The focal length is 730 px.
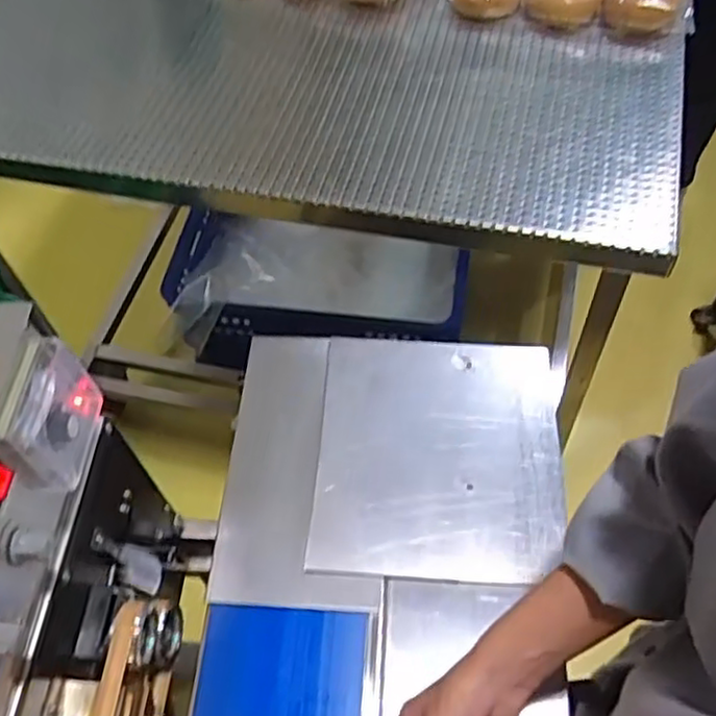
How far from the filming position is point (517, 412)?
72.6 cm

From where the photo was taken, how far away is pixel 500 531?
63.8cm

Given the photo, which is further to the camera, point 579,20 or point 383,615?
point 579,20

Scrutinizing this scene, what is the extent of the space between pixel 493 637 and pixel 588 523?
104 millimetres

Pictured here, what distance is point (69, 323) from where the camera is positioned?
1576 mm

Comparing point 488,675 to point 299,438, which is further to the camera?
point 299,438

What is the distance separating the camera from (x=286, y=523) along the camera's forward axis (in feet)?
2.20

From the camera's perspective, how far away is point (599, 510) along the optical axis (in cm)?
47.7

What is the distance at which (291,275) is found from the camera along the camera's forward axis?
1.64 metres

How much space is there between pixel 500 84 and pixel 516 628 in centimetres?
65.7

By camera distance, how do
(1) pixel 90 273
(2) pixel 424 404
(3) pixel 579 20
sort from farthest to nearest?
1. (1) pixel 90 273
2. (3) pixel 579 20
3. (2) pixel 424 404

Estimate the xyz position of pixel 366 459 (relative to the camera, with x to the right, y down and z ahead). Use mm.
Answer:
(8, 94, 675)

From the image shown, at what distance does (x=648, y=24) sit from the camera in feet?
2.95

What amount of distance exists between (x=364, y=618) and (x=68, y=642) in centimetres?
23.5

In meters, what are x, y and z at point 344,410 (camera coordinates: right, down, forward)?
(-0.013, 0.051, 0.707)

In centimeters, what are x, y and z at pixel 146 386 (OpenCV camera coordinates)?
(-43.4, 5.8, 149.5)

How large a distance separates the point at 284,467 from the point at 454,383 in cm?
19.2

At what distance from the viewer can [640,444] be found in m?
0.47

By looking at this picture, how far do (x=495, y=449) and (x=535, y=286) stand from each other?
701 mm

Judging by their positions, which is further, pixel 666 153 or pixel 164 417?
pixel 164 417

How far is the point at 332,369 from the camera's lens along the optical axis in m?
0.74

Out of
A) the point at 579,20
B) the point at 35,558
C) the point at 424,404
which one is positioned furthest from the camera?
the point at 579,20

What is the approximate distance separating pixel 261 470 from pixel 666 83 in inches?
25.58
